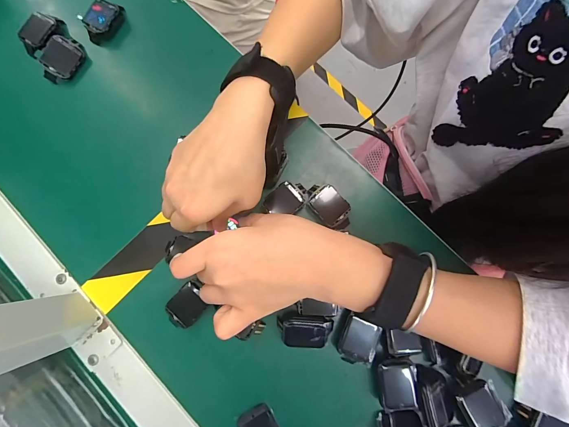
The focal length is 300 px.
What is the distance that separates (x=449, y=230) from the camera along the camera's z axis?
0.287 meters

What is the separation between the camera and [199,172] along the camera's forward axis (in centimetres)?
22.5

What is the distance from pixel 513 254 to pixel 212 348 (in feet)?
0.943

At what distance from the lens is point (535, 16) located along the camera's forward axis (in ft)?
0.544

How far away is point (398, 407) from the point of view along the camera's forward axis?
0.896 feet

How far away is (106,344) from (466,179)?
38.5 cm

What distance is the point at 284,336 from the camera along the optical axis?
0.951ft

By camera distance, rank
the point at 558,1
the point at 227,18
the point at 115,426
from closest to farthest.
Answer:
the point at 558,1
the point at 115,426
the point at 227,18

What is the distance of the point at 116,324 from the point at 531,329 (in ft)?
1.151

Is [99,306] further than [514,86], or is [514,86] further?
[99,306]

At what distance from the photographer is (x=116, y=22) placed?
35.0 centimetres

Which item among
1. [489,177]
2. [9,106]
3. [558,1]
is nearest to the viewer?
[558,1]

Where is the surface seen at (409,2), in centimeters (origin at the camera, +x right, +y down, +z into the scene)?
(10.2, -17.3, 23.6)

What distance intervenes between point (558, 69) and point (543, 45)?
17 millimetres

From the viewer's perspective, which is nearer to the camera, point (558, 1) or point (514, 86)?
point (558, 1)

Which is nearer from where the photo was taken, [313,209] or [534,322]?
[534,322]

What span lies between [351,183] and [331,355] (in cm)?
18.0

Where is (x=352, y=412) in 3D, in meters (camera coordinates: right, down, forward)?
(0.066, 0.192, 0.291)

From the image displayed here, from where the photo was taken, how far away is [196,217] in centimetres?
23.4

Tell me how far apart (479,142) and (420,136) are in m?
0.112

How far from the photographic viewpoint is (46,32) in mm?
336

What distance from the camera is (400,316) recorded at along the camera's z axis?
0.672 ft

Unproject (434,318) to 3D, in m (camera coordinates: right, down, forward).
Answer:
(0.106, 0.073, 0.209)
